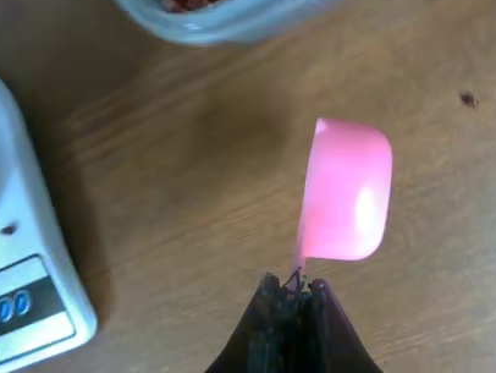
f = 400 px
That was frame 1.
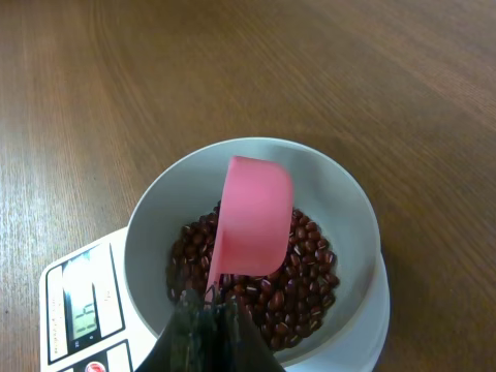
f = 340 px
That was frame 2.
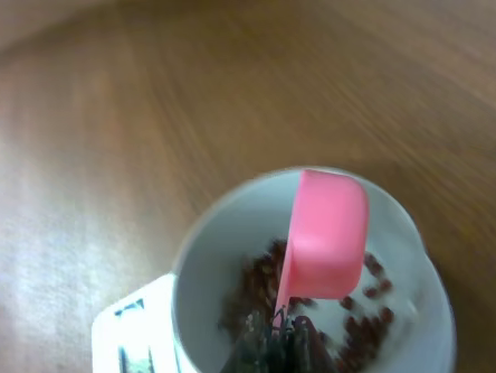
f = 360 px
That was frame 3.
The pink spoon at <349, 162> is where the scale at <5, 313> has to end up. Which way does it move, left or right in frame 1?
Right.

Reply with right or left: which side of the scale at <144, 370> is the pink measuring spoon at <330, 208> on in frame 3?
Right.

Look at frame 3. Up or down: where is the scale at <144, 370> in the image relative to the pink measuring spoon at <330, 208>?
Down.

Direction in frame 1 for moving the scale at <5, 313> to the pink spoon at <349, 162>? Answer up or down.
Up.

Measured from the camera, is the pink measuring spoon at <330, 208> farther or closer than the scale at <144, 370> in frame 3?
Closer.

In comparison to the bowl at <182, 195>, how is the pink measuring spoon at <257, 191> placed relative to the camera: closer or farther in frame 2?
Closer.

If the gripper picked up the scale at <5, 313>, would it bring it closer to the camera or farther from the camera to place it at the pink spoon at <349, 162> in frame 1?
Closer.

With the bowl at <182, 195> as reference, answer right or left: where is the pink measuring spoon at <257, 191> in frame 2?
Right.

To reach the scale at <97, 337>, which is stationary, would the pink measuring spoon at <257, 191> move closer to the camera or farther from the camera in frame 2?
Farther.

